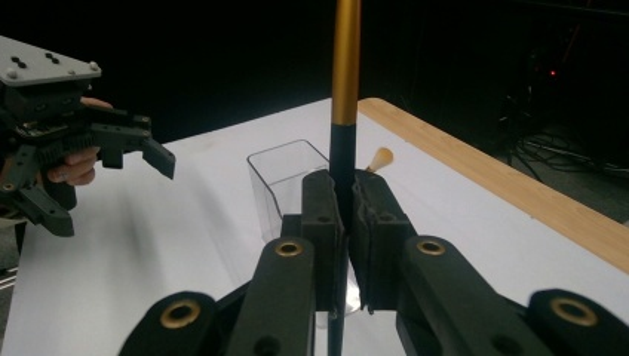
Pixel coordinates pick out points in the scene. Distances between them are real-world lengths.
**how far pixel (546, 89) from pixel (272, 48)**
60.9 inches.

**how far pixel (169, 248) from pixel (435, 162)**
14.1 inches.

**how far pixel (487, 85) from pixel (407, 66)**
14.6 inches.

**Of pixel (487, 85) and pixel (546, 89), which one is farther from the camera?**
Pixel (546, 89).

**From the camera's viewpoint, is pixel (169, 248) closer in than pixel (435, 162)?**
Yep.

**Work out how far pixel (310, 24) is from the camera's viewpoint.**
38.6 inches.

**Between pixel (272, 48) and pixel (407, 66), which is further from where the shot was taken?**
Pixel (407, 66).

